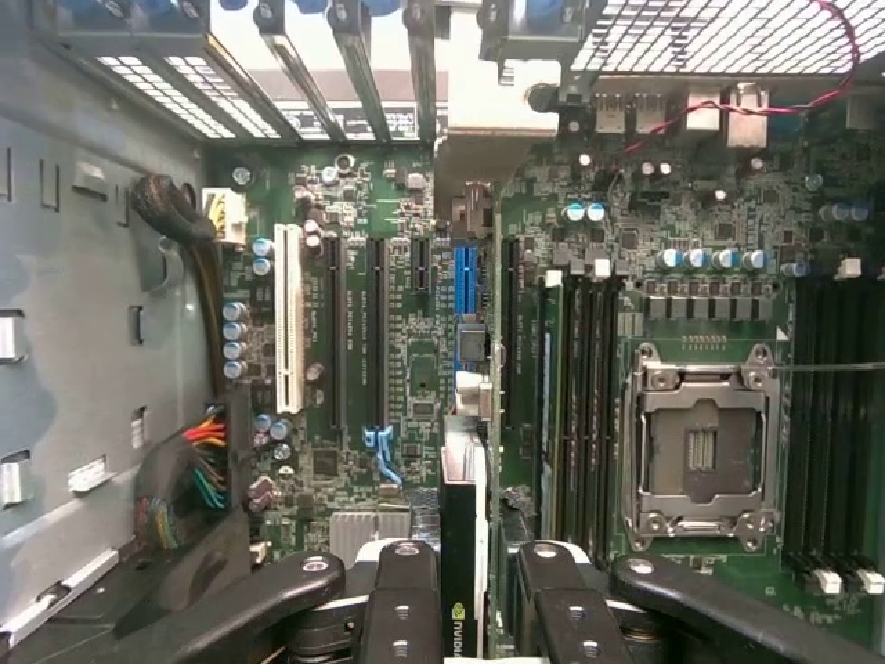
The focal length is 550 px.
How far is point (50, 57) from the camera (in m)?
0.155
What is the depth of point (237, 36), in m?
0.153
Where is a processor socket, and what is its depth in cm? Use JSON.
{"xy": [697, 443], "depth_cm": 26.2}
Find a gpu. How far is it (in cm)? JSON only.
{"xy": [462, 623], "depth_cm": 11.7}
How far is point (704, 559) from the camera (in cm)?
26.9
